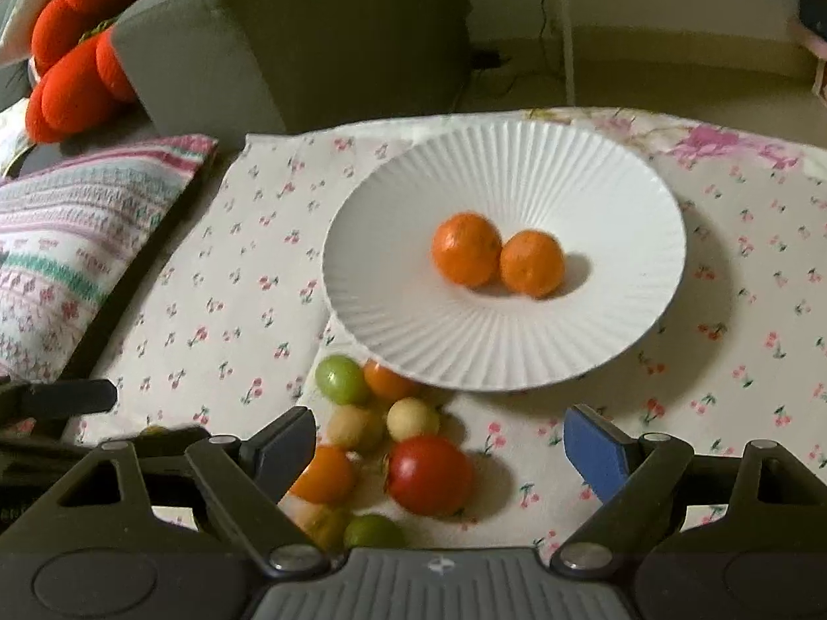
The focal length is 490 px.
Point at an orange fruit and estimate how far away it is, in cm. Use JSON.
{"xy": [467, 245], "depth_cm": 27.7}
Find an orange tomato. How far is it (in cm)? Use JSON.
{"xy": [327, 480], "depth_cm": 22.5}
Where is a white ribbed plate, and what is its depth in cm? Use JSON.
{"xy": [566, 182], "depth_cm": 31.8}
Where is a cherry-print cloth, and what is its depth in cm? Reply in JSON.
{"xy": [816, 325], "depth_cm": 24.2}
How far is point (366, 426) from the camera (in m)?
0.245
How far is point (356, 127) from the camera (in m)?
0.445
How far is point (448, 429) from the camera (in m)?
0.253
